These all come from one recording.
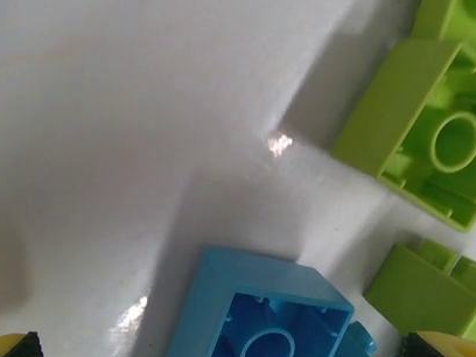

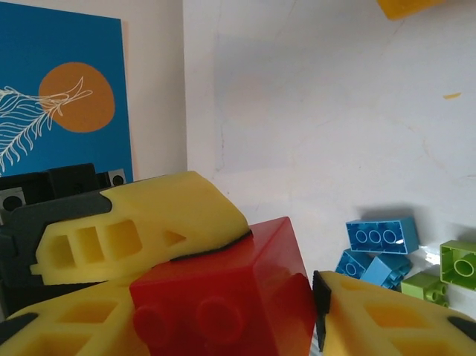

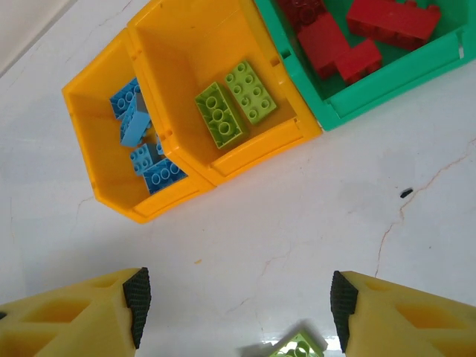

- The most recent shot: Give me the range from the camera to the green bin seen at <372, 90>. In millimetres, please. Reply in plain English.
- About 222 millimeters.
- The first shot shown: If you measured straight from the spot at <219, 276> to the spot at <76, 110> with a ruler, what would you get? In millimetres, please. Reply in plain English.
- Around 46 millimeters, point to point.
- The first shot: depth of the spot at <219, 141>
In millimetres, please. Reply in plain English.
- Approximately 106 millimeters.
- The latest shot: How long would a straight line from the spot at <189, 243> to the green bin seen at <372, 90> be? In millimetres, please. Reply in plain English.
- 260 millimeters
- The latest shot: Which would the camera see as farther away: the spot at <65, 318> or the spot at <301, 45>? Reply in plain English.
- That's the spot at <301, 45>.
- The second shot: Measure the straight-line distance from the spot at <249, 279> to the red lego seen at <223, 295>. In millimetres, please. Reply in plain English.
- It's about 7 millimeters.
